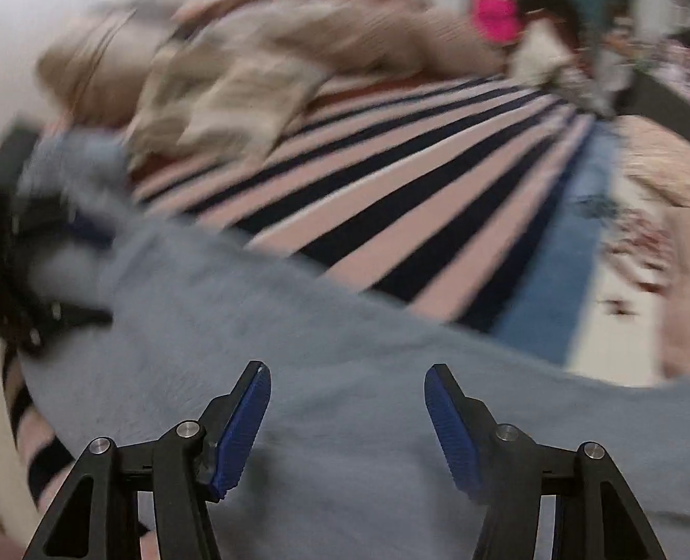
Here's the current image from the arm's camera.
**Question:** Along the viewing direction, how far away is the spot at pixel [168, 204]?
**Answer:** 316mm

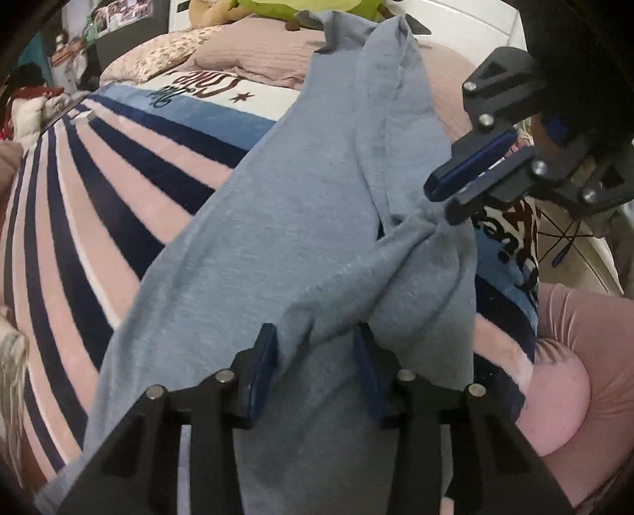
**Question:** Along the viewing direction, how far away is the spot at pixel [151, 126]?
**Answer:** 264mm

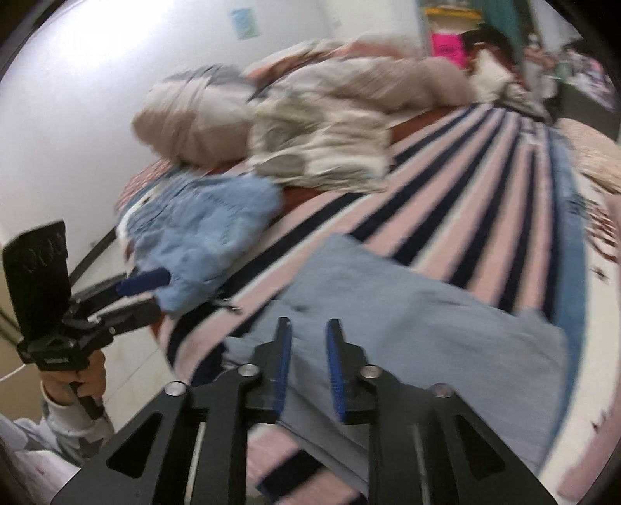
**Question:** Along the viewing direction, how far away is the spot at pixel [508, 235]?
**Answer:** 240mm

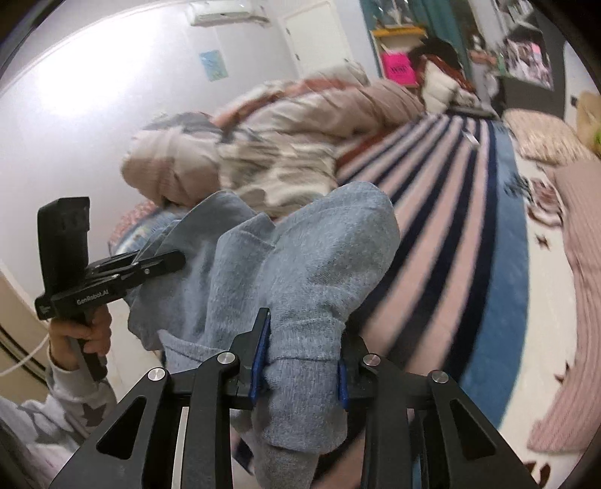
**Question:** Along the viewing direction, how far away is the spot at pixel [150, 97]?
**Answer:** 1550mm

